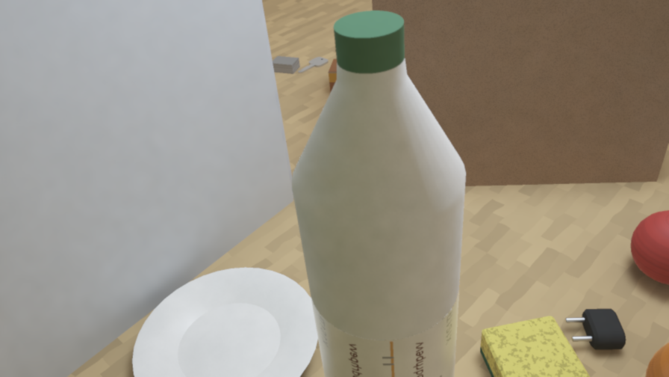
Please report the distance between the lens and the plate at (x=229, y=328). Tell me briefly.
51.0 centimeters.
I'd like to know the distance between the bottle at (x=380, y=214) and the block at (x=286, y=64). Tell me briefly.
Straight line: 69.8 centimeters.
What distance separates the spot at (x=55, y=295) from the camera? Tell me briefly.
45.5 centimeters, roughly.
Can you tell how far the spot at (x=549, y=345) is from the camera? Tell me briefly.
Looks like 43.7 centimeters.
does the plug at (x=600, y=329) sit closer to the lens than the spot at (x=388, y=304) does
Write 1 for yes and 0 for no.
0
